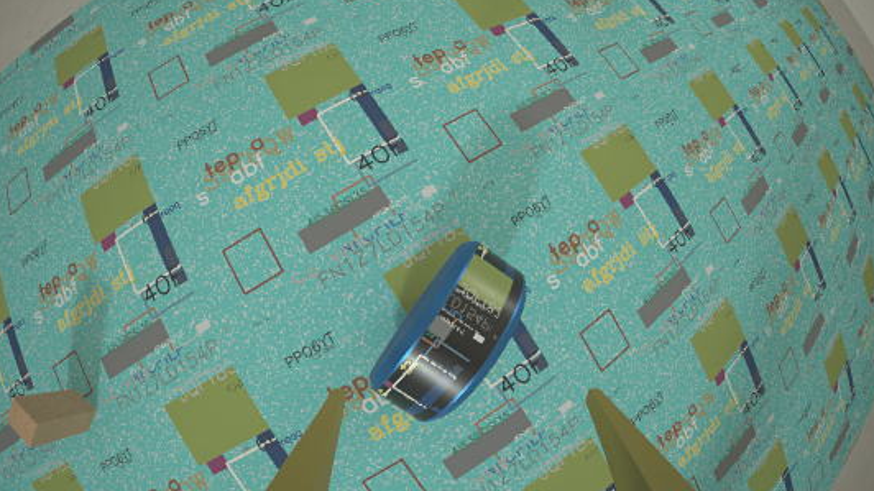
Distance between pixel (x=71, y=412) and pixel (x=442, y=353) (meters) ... 0.225
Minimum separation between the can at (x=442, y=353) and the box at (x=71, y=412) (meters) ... 0.186
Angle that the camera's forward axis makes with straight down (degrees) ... 15
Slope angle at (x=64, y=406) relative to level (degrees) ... 90
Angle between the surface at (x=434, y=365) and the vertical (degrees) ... 66
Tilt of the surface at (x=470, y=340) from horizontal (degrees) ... 3
